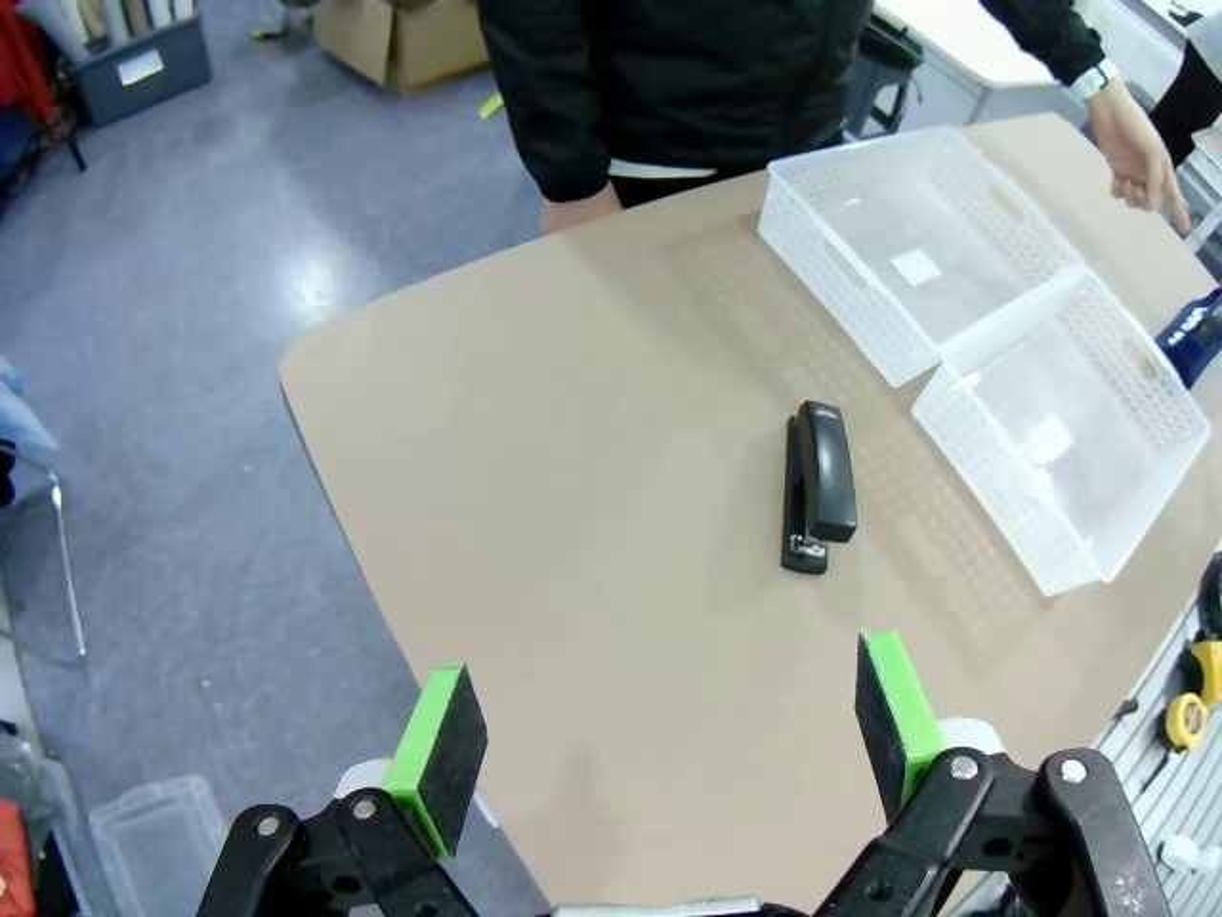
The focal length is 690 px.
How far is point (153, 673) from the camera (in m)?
1.135
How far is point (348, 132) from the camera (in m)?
1.903
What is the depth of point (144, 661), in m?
1.140
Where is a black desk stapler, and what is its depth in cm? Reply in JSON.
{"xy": [821, 495], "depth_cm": 42.2}
